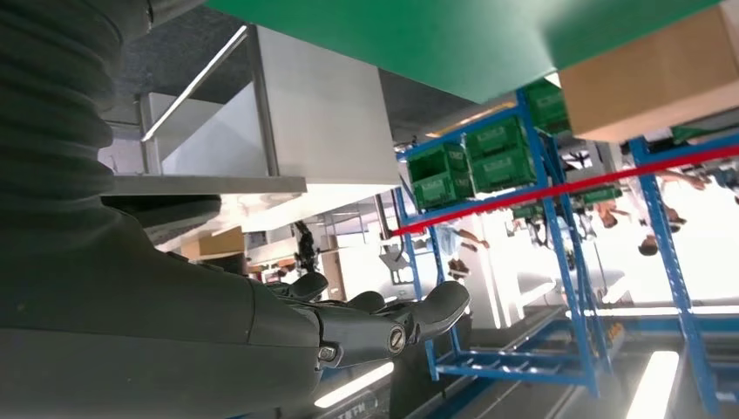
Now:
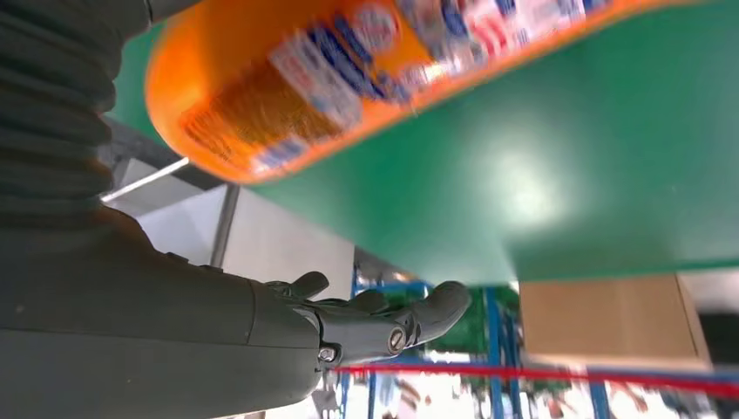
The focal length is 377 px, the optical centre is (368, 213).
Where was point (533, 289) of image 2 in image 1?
[573, 73]
